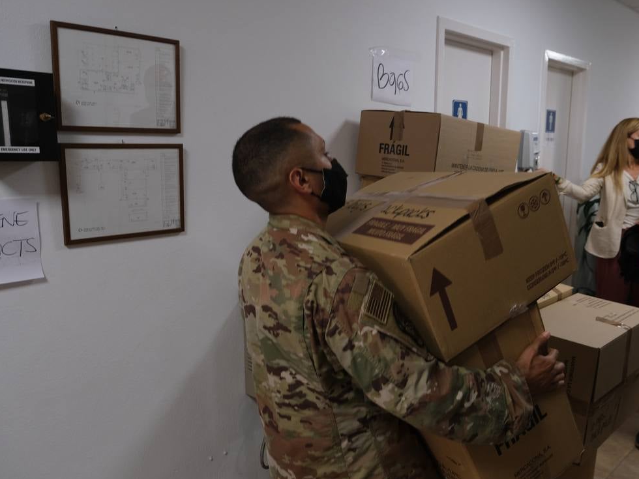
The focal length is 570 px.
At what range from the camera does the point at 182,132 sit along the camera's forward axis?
1.78 metres

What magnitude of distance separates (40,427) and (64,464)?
14cm

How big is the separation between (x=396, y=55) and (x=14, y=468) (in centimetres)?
198

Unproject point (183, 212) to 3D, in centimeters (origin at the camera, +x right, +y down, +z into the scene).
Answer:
(-42, -8, 181)

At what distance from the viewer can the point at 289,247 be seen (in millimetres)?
1100

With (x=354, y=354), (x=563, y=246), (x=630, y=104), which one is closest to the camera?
(x=354, y=354)

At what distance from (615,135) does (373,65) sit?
72.0 inches

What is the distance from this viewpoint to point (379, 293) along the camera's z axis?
102 cm

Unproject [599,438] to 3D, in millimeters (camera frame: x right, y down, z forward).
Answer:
(858, 611, 1681)

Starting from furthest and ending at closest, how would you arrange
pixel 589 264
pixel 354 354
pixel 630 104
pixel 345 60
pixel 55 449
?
pixel 630 104 → pixel 589 264 → pixel 345 60 → pixel 55 449 → pixel 354 354

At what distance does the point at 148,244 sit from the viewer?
5.72ft

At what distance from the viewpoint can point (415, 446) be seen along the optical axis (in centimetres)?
121

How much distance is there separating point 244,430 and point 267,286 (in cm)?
112

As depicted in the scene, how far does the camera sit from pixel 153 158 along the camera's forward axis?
67.6 inches

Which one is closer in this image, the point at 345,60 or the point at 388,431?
the point at 388,431

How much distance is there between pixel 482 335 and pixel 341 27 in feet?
4.83

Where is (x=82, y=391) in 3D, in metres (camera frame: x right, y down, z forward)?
(-0.67, 0.43, 1.64)

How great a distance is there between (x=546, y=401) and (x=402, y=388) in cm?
46

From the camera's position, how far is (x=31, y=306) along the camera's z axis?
1.54m

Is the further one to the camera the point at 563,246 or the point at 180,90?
the point at 180,90

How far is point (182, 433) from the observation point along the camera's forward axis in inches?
73.8

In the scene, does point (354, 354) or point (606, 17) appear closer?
point (354, 354)

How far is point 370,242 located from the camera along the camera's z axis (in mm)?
1133
